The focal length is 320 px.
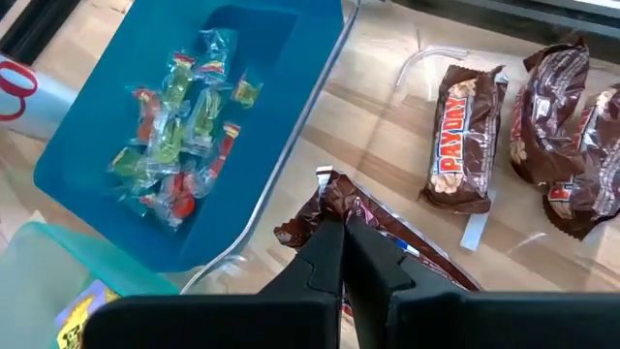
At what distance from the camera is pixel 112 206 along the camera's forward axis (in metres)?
0.286

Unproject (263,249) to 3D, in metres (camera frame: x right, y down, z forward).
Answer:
(-0.041, 0.058, 0.242)

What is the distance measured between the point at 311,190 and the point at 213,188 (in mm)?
77

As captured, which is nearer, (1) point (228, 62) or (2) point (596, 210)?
(2) point (596, 210)

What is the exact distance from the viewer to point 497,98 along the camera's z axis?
0.198 m

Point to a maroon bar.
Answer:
(325, 209)

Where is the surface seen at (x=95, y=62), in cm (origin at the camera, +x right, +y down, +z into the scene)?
(-28.5, -14.4, 40.2)

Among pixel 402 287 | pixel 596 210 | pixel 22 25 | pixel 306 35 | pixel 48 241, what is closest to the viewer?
pixel 402 287

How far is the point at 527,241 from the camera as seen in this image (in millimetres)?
184

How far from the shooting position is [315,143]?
0.254 m

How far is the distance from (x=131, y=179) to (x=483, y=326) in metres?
0.312

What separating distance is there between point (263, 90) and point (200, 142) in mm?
104

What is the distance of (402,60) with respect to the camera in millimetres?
250

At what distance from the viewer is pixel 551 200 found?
6.64 inches

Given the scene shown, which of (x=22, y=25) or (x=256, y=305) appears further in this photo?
(x=22, y=25)

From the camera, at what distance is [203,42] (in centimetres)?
32.4

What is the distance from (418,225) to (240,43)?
9.61 inches

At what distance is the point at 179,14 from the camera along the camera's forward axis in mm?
320
